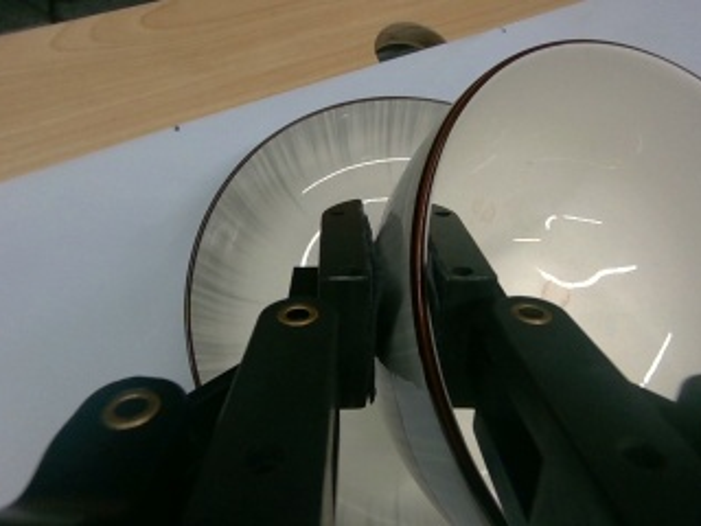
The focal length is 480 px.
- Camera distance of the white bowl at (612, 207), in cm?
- 12.7 centimetres or so.
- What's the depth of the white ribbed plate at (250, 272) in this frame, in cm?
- I'd say 18.7 centimetres.
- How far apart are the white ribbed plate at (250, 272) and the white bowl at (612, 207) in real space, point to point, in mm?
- About 126 millimetres.
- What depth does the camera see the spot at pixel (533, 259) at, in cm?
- 13.7 centimetres or so.
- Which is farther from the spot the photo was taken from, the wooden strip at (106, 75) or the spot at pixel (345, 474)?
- The wooden strip at (106, 75), I'd say.
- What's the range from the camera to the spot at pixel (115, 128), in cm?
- Depth: 23.7 centimetres.
